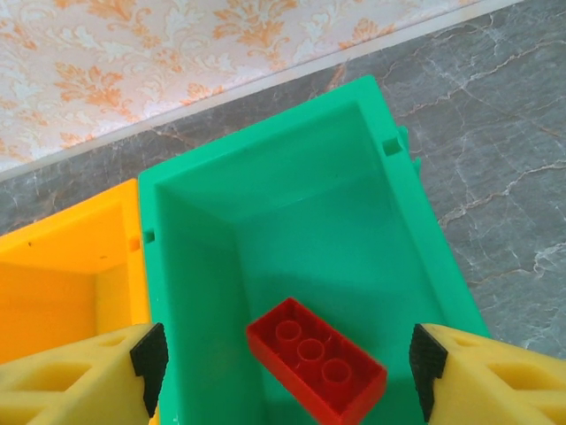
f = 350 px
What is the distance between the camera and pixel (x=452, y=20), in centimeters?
~22.5 centimeters

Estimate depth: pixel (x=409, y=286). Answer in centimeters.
~18.1 centimeters

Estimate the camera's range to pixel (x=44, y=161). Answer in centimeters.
~34.6 centimeters

